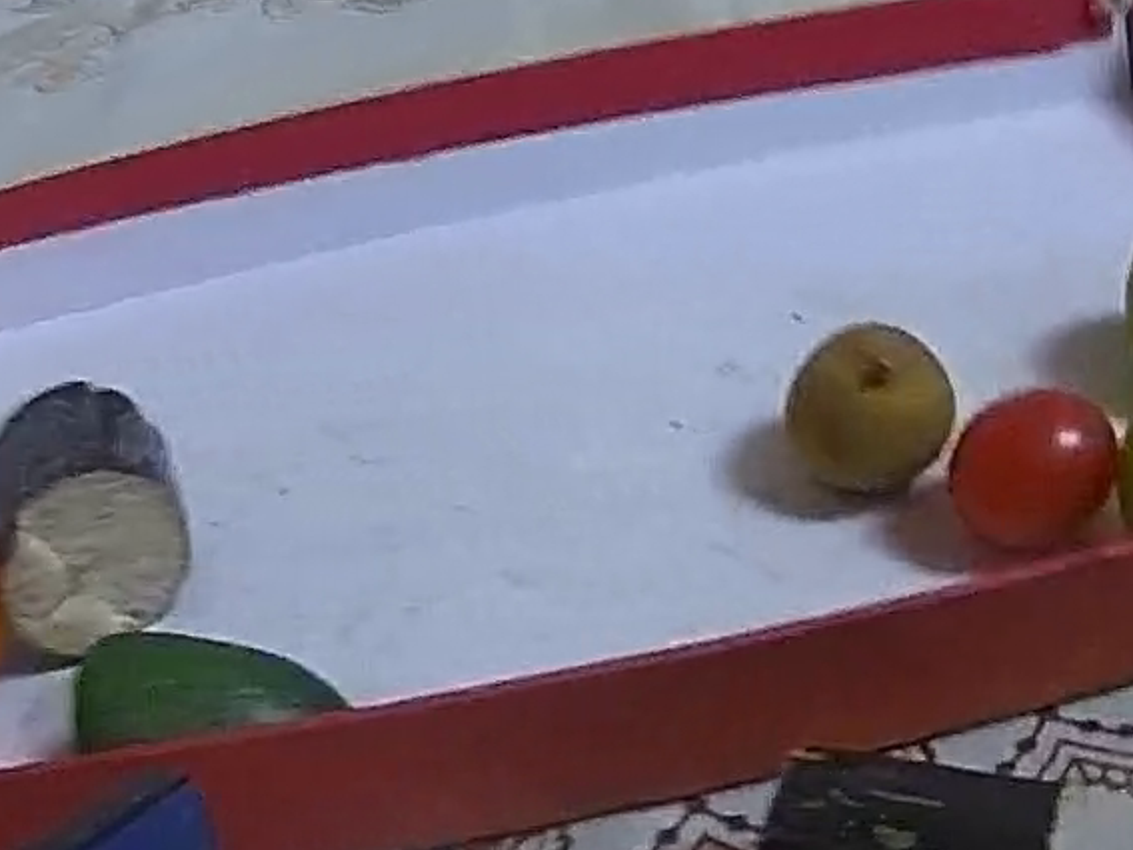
Ranking the dark green fruit at pixel (144, 689) and the tray by depth, the farther comes out as the tray.
Width-wise, the red tomato at pixel (1032, 471) comes in at 27 millimeters.
